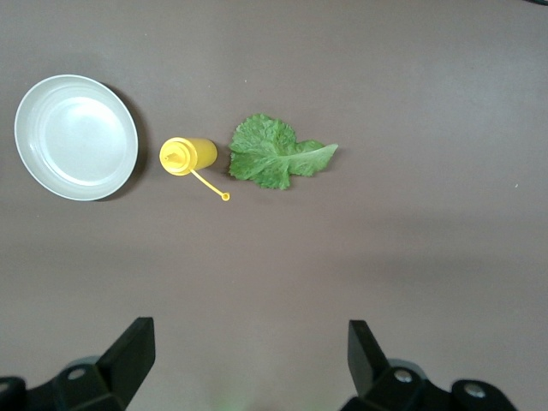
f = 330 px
Input: If I'm looking through this camera, how far away is point [136, 325]? [centimeters] Number only.
Output: 13.8
Input: Q: distance between point [38, 198] and point [122, 277]? [centimeters] Number only.
Output: 20.1
Input: In terms of depth, which comes first from the camera: point [408, 20] or point [445, 371]?
Output: point [408, 20]
Input: Give me the depth of point [101, 111]. [centimeters] Number only.
Output: 53.4
Input: Less than 20 cm between the lens and point [38, 198]?
Output: No.
Input: Distance of point [122, 277] from camera < 30 cm?
Output: No.
